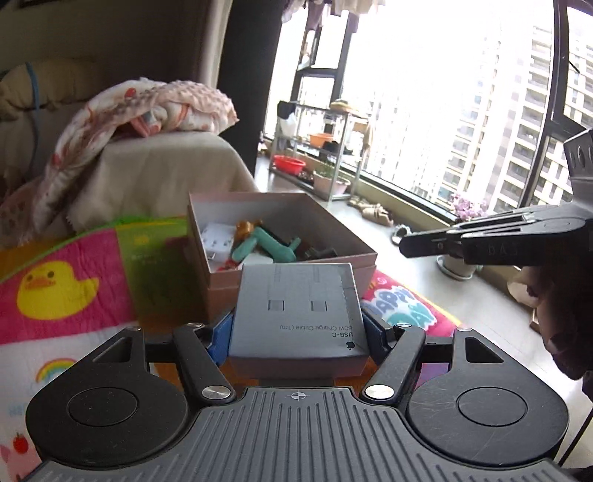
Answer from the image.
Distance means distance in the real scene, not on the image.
How far from the spot at column 496, row 77 is the spot at column 269, row 396? No need to be exact.
Answer: Somewhere around 8 ft.
The spot at column 441, row 272 and the spot at column 478, row 282: distance? No need to be exact.
Answer: Roughly 1 ft in a straight line.
Please determine whether the spot at column 478, row 282 is closer to the camera than the spot at column 316, row 301.
Answer: no
how far away is the spot at column 496, row 77 from the camera in this shot
No need to be exact.
Answer: Approximately 5 ft.
i need the depth for the spot at column 441, row 272
No need to be exact.
Answer: The spot at column 441, row 272 sits about 5 ft away.
please estimate depth for the spot at column 419, row 23
No need to be exact.
Answer: 6 ft.
